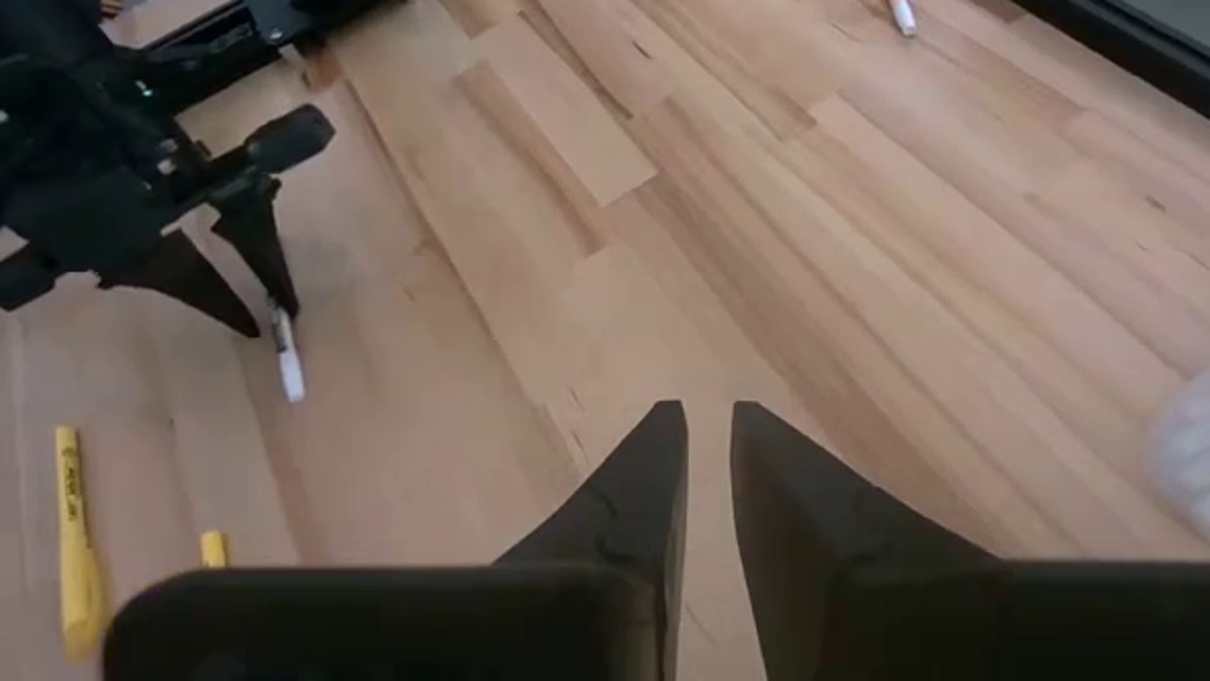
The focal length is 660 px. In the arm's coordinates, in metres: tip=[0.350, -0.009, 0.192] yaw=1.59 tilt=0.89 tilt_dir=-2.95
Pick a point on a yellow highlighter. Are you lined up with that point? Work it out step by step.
Yellow highlighter: at (78, 567)
Going straight down, the gripper lands at: (768, 591)
Offset right in the image ≈ -0.349 m
Offset up in the image ≈ 0.015 m
Image right, in the arm's axes = (cos(yaw), sin(yaw)) = (cos(1.59), sin(1.59)) = (-0.019, 1.000)
Image up, in the arm's axes = (-sin(yaw), cos(yaw)) = (-1.000, -0.019)
Move = offset right * image right + offset up * image up = -0.349 * (-0.019, 1.000) + 0.015 * (-1.000, -0.019) = (-0.008, -0.349) m
Goal = tip + move = (0.350, -0.009) + (-0.008, -0.349) = (0.342, -0.358) m
Length of the move = sqrt((-0.008)^2 + (-0.349)^2) = 0.349 m
Lined up (within 0.02 m)? 0.349 >= 0.02, so no
